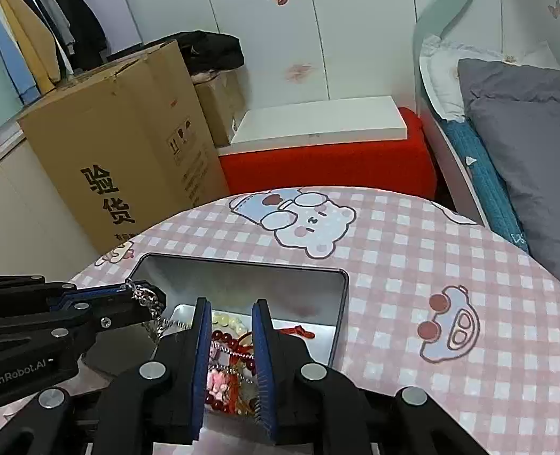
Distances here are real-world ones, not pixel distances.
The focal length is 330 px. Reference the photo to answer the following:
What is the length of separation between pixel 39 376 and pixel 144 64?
79.3 centimetres

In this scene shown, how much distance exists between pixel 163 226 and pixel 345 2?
1.136 meters

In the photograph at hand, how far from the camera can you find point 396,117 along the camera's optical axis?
108.4 cm

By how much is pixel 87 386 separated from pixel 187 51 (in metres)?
1.019

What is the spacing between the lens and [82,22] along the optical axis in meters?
0.925

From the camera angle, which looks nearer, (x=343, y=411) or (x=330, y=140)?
(x=343, y=411)

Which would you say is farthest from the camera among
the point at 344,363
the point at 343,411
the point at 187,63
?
the point at 187,63

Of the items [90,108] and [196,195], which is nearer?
[90,108]

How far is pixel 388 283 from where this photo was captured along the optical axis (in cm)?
24.7

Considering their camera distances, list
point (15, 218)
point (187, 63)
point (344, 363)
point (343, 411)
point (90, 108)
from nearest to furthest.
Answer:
point (343, 411), point (344, 363), point (90, 108), point (15, 218), point (187, 63)

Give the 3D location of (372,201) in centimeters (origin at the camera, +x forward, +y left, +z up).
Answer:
(31.3, -9.0, 2.5)

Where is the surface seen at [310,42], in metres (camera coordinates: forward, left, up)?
(1.147, -0.143, 0.714)

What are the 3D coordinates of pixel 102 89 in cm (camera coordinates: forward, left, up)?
(61.9, 38.7, 31.4)

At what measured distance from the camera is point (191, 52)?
36.97 inches

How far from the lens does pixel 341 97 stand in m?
1.291

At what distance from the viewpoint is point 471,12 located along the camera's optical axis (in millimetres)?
915

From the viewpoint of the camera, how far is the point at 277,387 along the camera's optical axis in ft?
0.248

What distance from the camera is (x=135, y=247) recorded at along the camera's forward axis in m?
0.332

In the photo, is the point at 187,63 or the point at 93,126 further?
the point at 187,63

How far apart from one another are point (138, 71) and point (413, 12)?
3.335ft

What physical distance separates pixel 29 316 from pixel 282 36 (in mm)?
1307

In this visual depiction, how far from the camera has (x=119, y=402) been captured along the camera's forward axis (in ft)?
0.197

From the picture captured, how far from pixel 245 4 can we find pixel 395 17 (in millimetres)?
576
